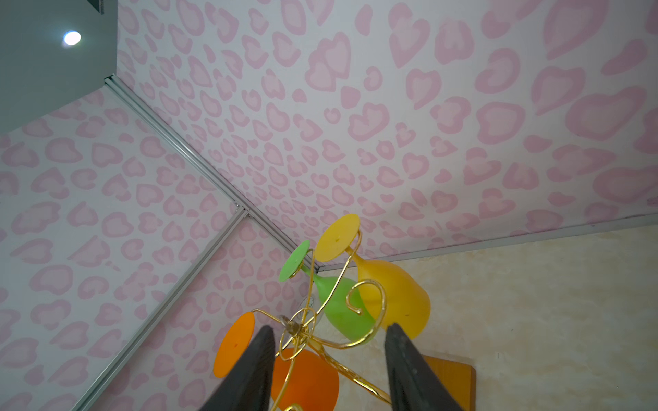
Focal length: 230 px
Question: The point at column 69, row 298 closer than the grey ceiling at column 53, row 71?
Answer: yes

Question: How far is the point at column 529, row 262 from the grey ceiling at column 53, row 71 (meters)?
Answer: 3.121 m

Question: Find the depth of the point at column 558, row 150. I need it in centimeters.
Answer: 37.8 cm

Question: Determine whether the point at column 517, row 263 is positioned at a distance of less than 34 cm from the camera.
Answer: no

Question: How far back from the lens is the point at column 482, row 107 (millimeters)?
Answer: 385 mm

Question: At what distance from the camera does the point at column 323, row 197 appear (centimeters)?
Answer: 71.4 cm

